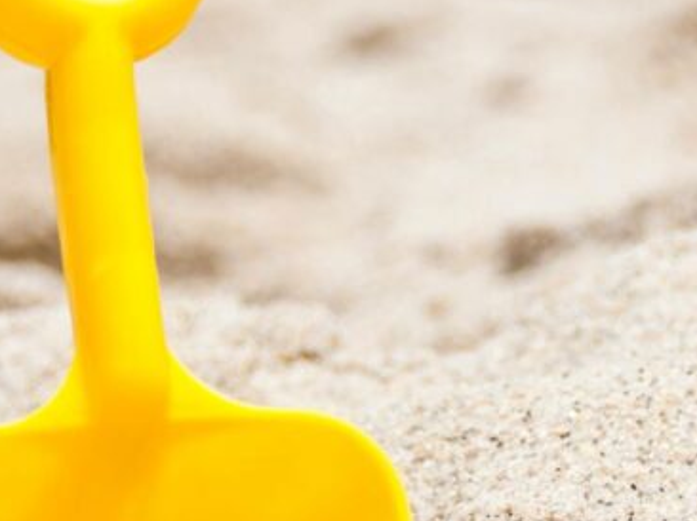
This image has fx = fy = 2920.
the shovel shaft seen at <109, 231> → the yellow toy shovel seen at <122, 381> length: 1 inch
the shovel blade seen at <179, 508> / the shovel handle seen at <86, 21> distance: 3 inches
